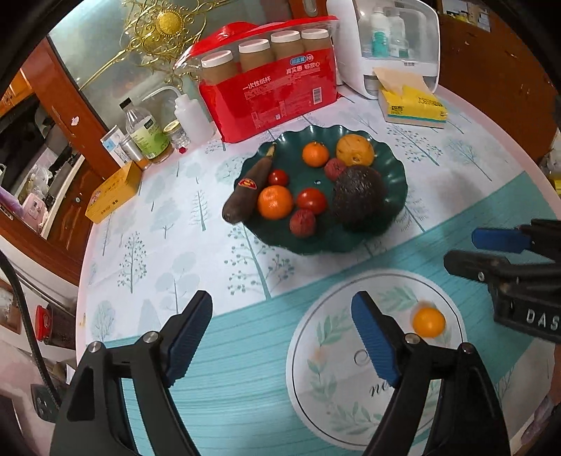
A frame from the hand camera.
Input: To end up at the yellow carton at (121, 186), should the wrinkly dark-brown fruit at (359, 190) be nudged left or right?
Output: left
Input: In camera depth, does carrying the yellow carton at (121, 186) to the green plate at (330, 238) take it farther from the lens or closer to the lens?
Output: closer
Input: Would a finger opening of 2 in be wide enough for the red fruit at (302, 222)?
Output: yep
